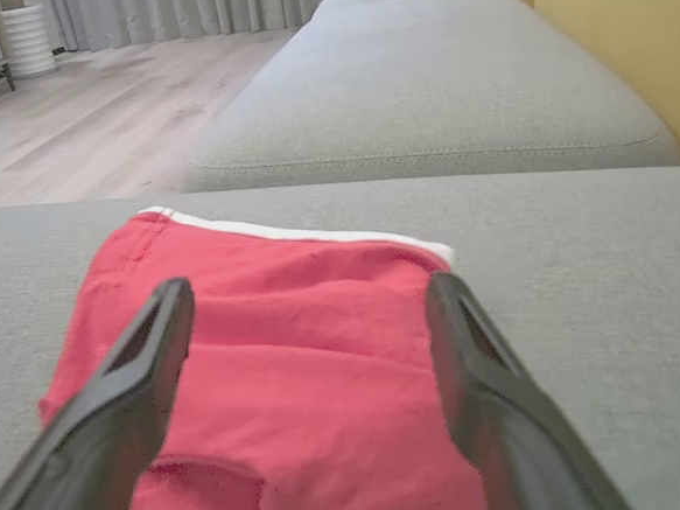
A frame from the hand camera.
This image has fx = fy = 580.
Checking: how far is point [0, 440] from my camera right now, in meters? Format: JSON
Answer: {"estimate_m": 0.233}
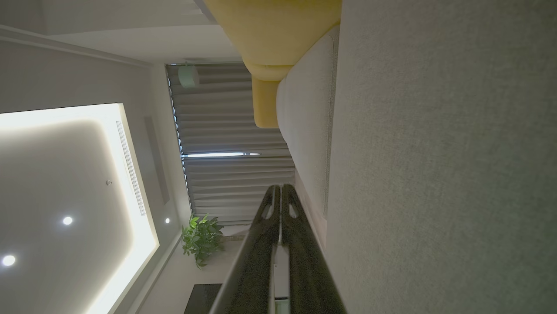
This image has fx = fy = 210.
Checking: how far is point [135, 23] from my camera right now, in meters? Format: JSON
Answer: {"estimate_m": 1.507}
